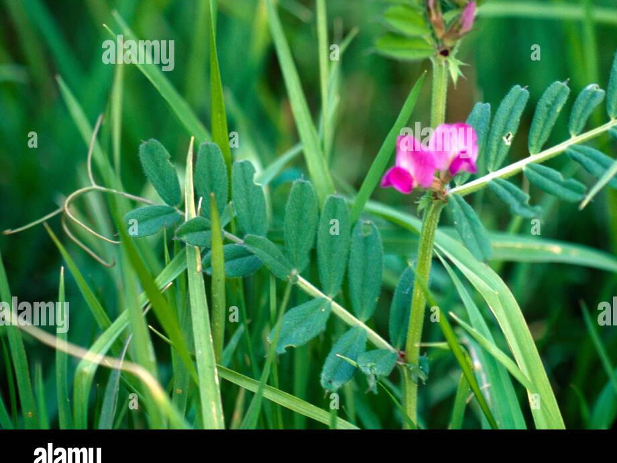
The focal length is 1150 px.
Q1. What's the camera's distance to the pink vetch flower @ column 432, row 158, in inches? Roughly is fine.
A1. around 9 inches

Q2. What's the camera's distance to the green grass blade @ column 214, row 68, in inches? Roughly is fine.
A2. around 10 inches

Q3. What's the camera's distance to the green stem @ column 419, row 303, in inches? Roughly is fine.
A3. around 9 inches

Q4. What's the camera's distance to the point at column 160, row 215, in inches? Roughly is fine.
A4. around 10 inches

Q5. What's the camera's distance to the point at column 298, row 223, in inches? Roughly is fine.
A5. around 10 inches

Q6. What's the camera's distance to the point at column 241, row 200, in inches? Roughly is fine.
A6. around 9 inches

